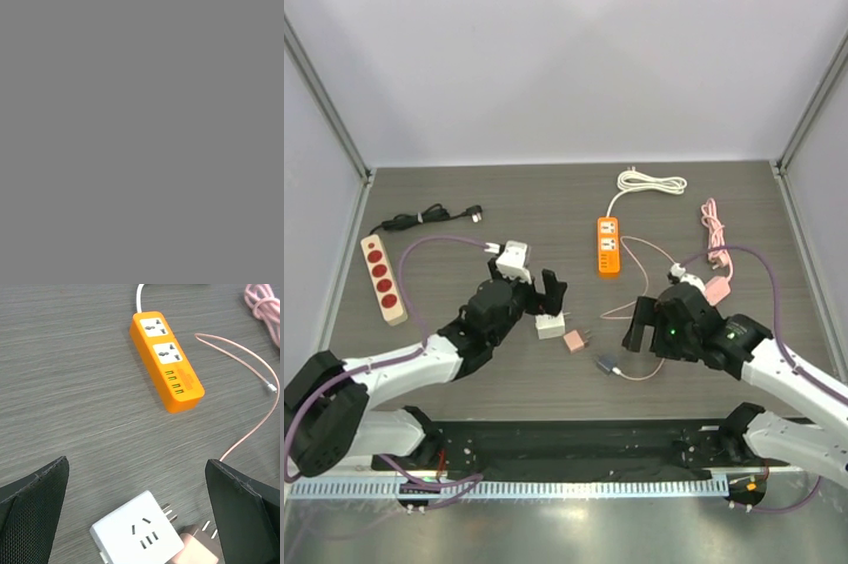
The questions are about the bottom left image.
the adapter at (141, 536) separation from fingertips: 8.6 cm
